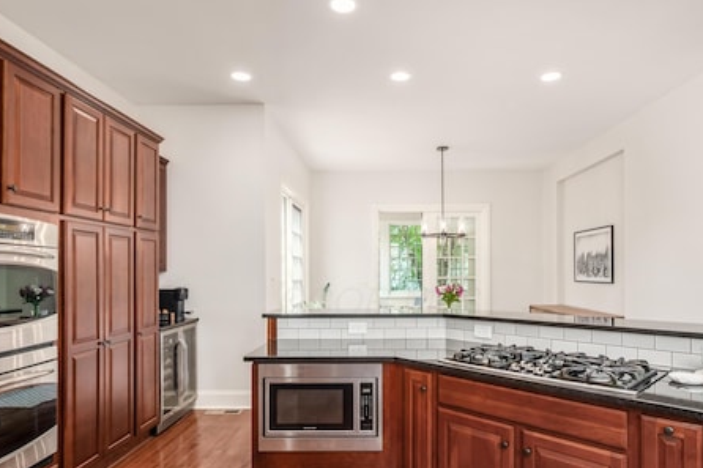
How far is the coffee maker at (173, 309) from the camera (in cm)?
442.2
